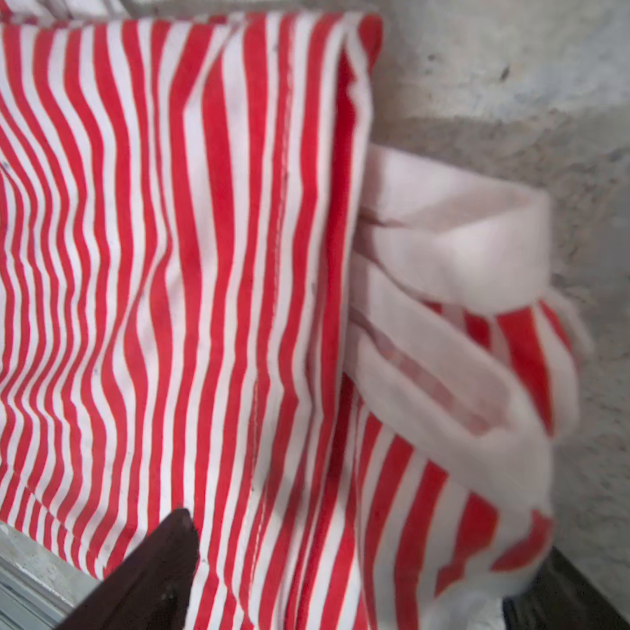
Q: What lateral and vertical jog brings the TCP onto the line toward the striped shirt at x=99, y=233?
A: left: 7.3cm; up: 5.1cm
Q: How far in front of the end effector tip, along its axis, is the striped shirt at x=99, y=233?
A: approx. 5.9cm
